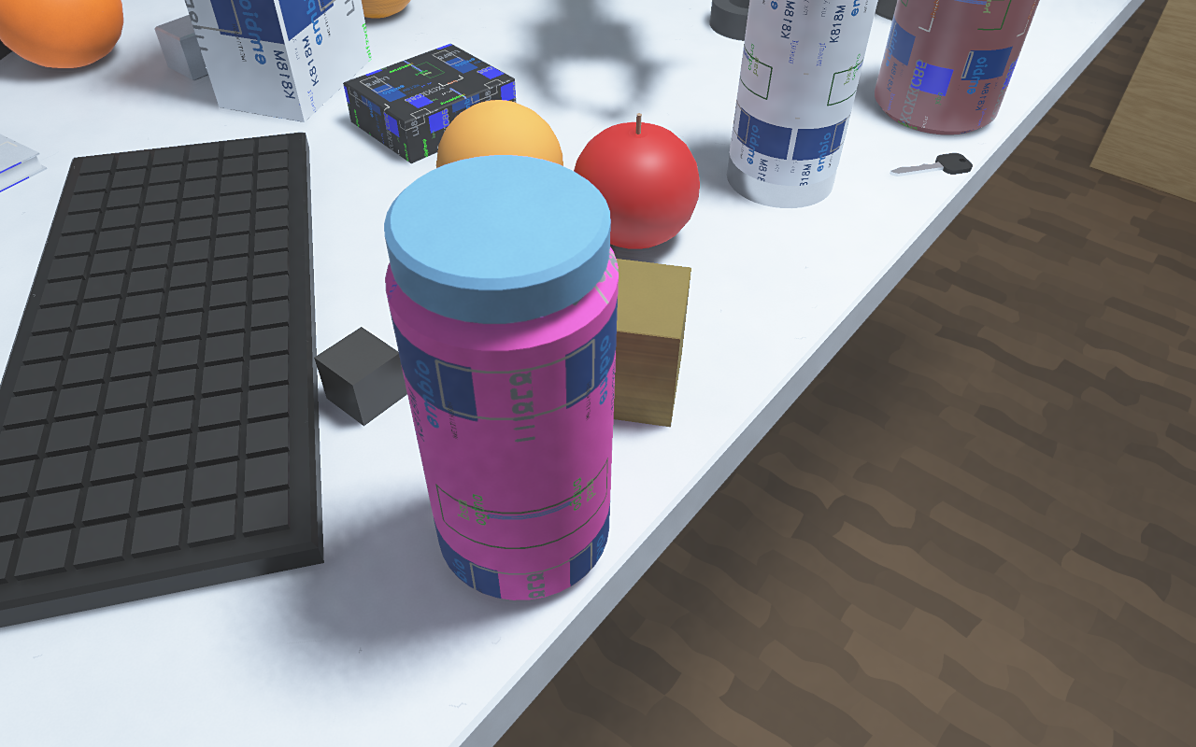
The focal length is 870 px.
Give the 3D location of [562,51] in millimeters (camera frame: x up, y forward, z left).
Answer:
(233, 628, 25)

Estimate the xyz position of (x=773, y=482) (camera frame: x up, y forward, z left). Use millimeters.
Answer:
(-174, 1385, -279)

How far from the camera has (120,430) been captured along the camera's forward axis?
1.144 feet

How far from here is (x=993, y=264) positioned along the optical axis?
70.33 inches

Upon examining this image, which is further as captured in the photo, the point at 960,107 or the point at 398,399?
the point at 960,107

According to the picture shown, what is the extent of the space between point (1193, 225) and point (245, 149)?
6.743 feet

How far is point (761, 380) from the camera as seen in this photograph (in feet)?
1.301

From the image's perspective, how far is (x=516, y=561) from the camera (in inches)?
11.49

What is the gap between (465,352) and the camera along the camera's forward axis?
0.733 ft

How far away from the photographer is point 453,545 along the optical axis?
300mm

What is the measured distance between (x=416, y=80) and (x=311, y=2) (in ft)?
0.259

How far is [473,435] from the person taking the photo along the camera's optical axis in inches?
9.73

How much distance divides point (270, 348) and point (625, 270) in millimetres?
160

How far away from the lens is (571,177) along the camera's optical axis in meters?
0.242

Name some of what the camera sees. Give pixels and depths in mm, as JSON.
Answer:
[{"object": "key", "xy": [942, 162], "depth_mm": 523}, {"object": "box", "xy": [422, 98], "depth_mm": 520}]

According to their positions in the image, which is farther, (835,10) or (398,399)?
(835,10)

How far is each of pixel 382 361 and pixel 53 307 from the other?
166 millimetres

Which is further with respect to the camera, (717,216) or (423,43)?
(423,43)
